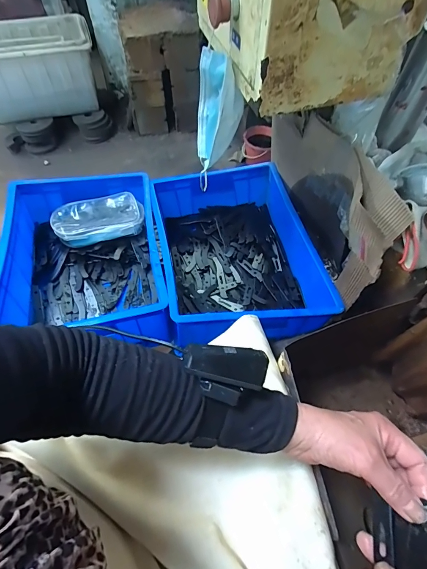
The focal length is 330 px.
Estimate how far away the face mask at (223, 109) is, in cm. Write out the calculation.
Endpoints: (210, 44), (203, 191)
Physical span ≈ 23.1 cm
Span in pixels = √((210 - 203)² + (191 - 44)²) = 147 px
Distance = focal length × physical span / span in pixels = 330 × 23.1 / 147 = 51.9 cm
